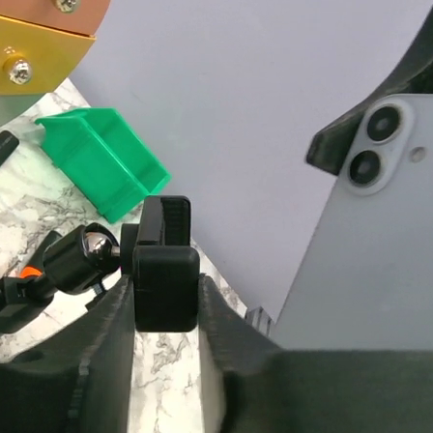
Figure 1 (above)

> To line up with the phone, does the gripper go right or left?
right
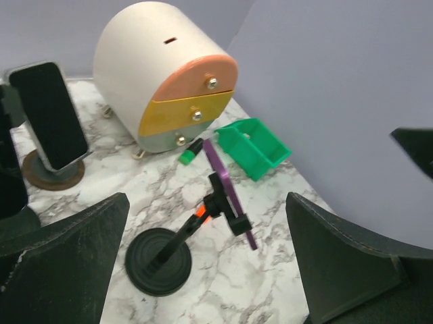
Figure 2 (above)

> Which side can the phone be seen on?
left
